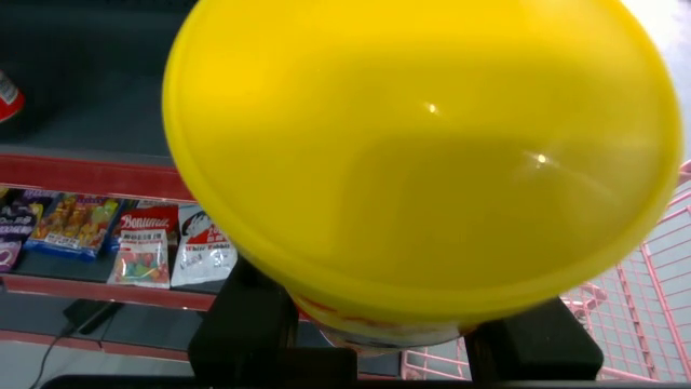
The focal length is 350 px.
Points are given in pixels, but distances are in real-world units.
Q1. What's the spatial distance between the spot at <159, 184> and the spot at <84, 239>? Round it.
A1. 52 centimetres

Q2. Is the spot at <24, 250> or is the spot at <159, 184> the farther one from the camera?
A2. the spot at <24, 250>

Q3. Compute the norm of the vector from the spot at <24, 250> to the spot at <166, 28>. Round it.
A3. 60 centimetres

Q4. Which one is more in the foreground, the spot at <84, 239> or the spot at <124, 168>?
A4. the spot at <124, 168>

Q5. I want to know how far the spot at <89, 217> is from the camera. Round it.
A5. 76 centimetres

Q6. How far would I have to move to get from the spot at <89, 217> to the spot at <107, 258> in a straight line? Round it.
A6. 10 centimetres

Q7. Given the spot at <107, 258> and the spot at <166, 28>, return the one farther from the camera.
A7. the spot at <107, 258>

